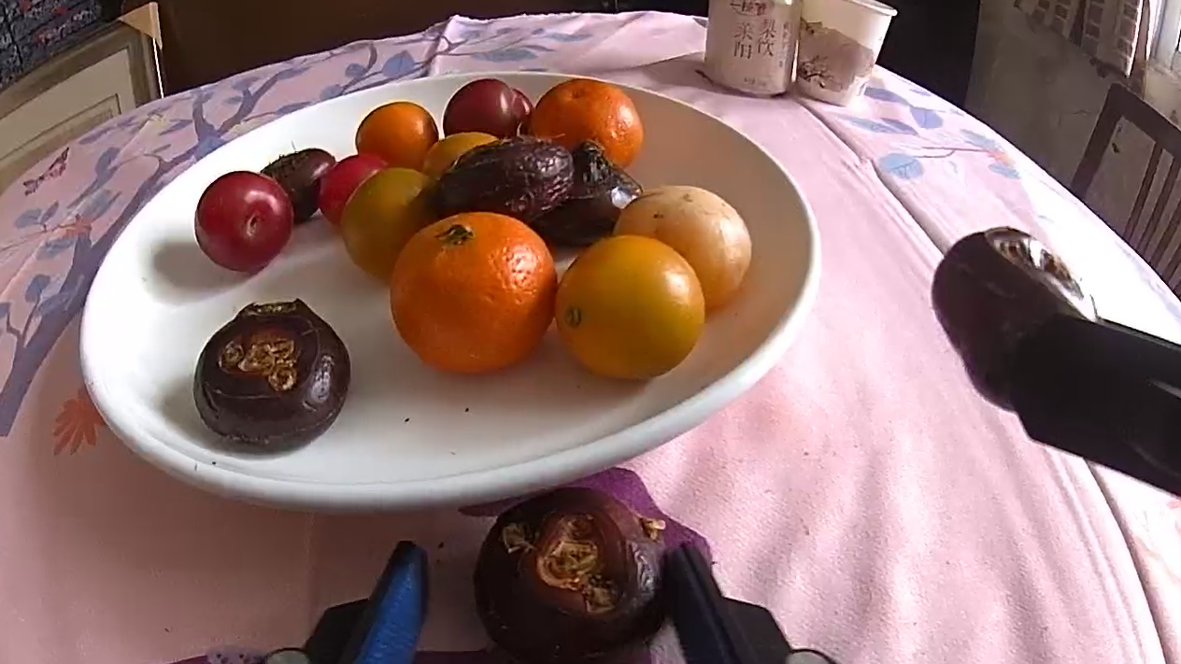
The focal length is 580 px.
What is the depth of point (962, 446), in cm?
14.6
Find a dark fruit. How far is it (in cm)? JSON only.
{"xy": [571, 564], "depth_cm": 10.7}
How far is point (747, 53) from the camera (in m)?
0.31
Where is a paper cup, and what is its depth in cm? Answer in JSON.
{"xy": [841, 29], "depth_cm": 28.2}
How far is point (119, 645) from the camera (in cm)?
11.1
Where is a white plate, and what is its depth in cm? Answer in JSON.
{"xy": [415, 437], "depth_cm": 14.2}
